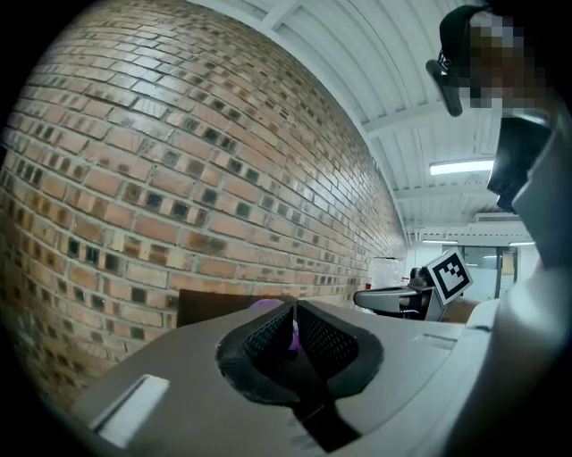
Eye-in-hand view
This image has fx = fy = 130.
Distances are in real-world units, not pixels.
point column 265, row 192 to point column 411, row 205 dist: 364 cm
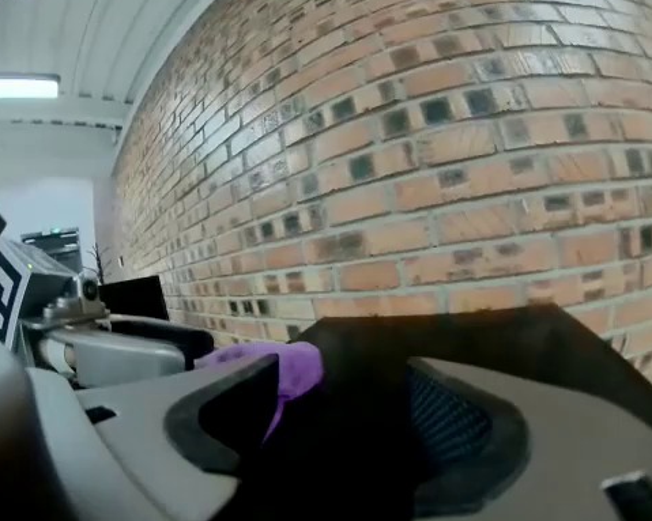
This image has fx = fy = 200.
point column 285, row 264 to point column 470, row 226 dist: 36 cm
